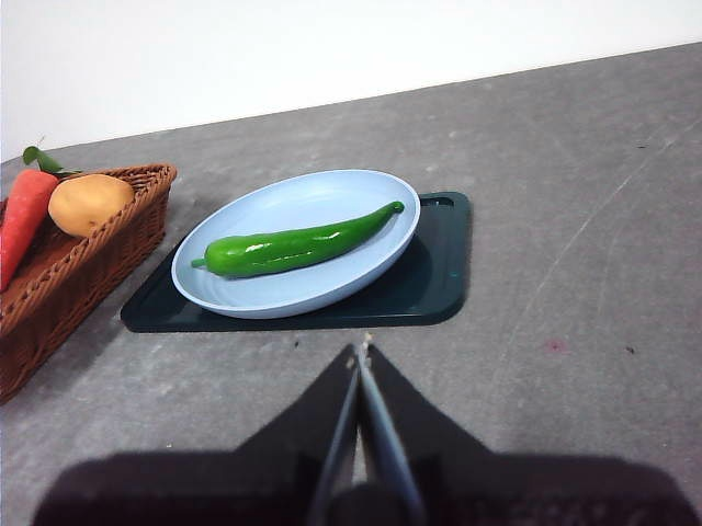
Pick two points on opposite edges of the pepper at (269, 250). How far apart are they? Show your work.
Actual size ≈ 15.2 cm
Edge pixels: (193, 267), (382, 227)
Size in the image = sqrt((382 - 193)^2 + (267 - 227)^2) = 193 px
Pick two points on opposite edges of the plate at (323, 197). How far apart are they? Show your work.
Actual size ≈ 18.9 cm
Edge pixels: (176, 286), (419, 205)
Size in the image = sqrt((419 - 176)^2 + (286 - 205)^2) = 256 px
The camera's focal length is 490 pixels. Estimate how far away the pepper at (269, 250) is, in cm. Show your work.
Distance = focal length * actual size / size in the image = 490 * 15.2 / 193 = 38.6 cm
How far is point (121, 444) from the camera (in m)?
0.288
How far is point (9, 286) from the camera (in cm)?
46.3
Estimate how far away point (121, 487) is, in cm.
5.3
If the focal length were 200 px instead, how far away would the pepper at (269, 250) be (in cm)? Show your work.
Distance = focal length * actual size / size in the image = 200 * 15.2 / 193 = 15.8 cm
